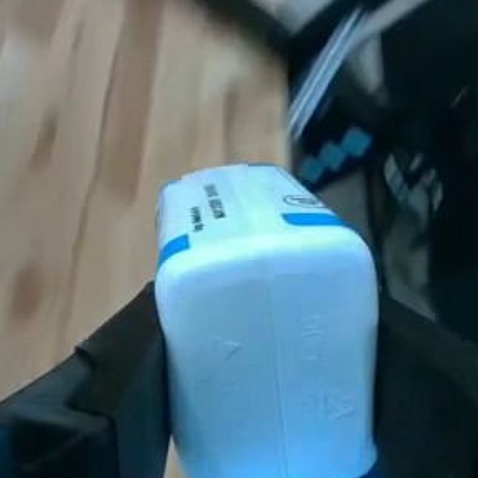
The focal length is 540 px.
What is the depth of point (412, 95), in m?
0.821
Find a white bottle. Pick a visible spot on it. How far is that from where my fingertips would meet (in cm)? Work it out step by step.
Where the fingertips would meet: pixel (275, 312), depth ~ 11.0 cm
White bottle: pixel (263, 278), depth ~ 8.2 cm
Forward = object depth - fingertip depth = 8.2 - 11.0 = -2.8 cm
Right of the fingertips ~ -0.4 cm
Down from the fingertips ~ -1.0 cm
Distance = sqrt(forward**2 + right**2 + down**2) = sqrt((-2.8)**2 + (-0.4)**2 + (-1.0)**2) = 3.0 cm
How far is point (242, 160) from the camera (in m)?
0.550
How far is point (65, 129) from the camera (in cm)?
41.3
